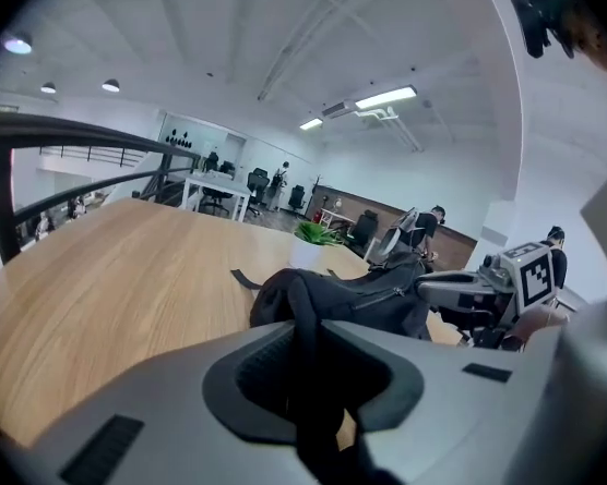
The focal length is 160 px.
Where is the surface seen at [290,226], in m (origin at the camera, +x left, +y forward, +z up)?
(0.325, 4.231, 0.424)

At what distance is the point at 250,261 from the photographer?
1.485 feet

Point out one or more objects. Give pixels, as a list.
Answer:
- bag (379, 299)

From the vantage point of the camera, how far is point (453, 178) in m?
2.10

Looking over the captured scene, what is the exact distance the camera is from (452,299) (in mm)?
159

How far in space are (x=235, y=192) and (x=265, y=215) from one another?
2.53 meters

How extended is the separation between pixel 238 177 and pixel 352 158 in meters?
3.55

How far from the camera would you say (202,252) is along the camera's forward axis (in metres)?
0.39

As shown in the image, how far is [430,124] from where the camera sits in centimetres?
208.3

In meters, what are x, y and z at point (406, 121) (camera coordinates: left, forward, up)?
(-1.892, 2.329, 2.253)

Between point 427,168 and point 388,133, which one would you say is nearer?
point 427,168

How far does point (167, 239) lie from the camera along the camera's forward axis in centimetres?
37.6

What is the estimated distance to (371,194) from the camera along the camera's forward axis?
3550 millimetres

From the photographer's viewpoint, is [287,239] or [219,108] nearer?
[287,239]

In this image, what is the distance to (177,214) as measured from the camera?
54.3 centimetres

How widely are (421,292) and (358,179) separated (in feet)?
14.04

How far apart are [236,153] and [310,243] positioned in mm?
5526

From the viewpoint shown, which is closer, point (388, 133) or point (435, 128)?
point (435, 128)
